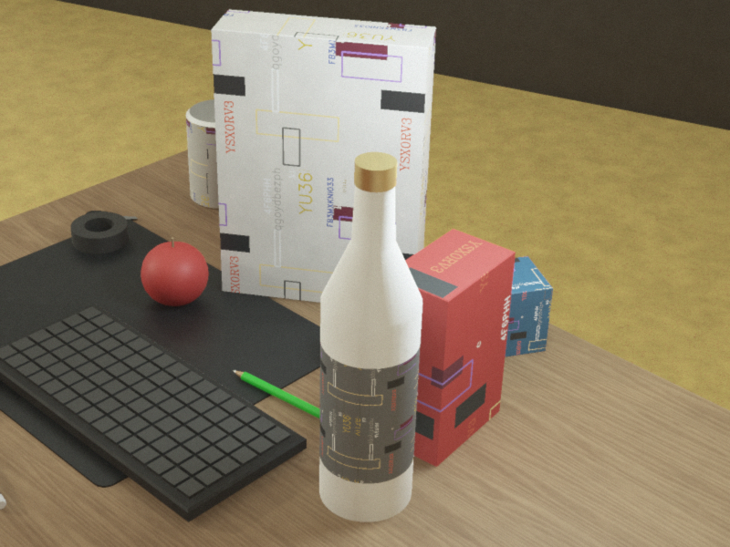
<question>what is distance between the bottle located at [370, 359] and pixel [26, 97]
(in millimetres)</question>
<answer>Around 3246 mm</answer>
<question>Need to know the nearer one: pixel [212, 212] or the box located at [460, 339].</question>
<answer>The box located at [460, 339]</answer>
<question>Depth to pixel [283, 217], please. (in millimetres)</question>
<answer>Around 1214 mm</answer>
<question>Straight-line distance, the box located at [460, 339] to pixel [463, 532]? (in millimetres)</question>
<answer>Around 153 mm</answer>
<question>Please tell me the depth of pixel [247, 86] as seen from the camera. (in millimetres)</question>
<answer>Around 1148 mm</answer>
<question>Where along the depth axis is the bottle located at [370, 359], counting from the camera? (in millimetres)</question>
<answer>Around 903 mm</answer>
